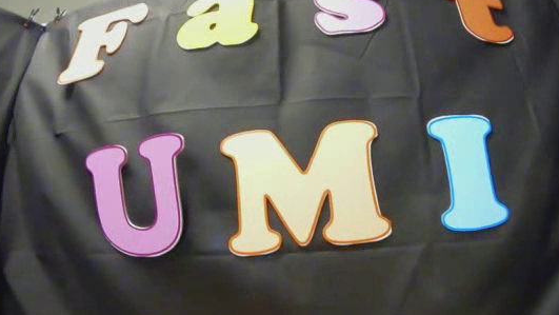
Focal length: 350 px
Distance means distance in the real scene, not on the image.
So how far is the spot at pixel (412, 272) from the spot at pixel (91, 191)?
around 77.3 cm
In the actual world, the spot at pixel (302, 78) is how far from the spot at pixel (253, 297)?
around 56.3 cm
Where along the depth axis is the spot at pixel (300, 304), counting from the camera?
around 64.3 cm
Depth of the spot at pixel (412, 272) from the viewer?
around 63.0 cm
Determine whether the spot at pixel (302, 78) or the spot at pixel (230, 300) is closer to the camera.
the spot at pixel (230, 300)
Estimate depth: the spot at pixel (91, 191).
around 73.3 cm
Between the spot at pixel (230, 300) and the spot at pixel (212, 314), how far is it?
around 6.1 cm
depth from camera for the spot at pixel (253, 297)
around 65.8 cm
